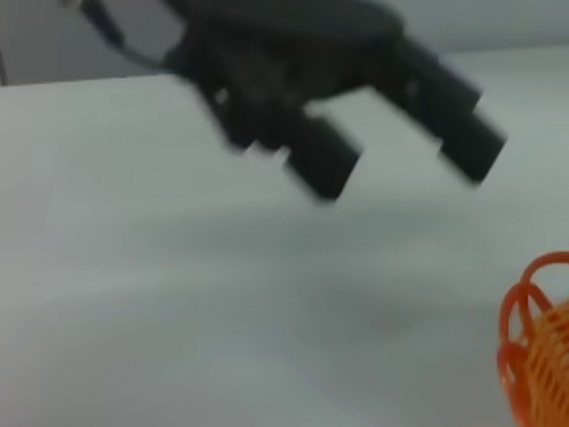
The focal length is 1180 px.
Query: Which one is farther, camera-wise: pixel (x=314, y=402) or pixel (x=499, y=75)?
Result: pixel (x=499, y=75)
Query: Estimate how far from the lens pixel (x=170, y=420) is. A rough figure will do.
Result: 0.39 m
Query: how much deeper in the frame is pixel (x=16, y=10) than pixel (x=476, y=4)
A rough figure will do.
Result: 0.25 m
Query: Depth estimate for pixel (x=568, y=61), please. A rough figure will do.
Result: 0.82 m
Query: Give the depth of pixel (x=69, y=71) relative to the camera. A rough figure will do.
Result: 1.13 m
